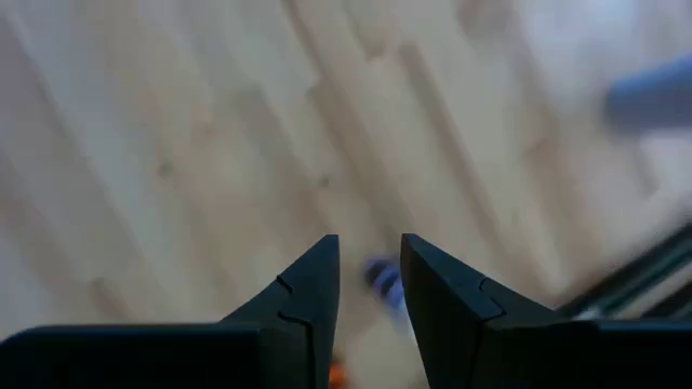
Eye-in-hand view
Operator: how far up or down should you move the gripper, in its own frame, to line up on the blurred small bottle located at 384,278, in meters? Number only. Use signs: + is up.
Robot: -0.112
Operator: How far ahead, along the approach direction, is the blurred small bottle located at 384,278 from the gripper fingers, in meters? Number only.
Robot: 0.151
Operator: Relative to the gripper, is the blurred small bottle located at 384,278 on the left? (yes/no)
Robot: No
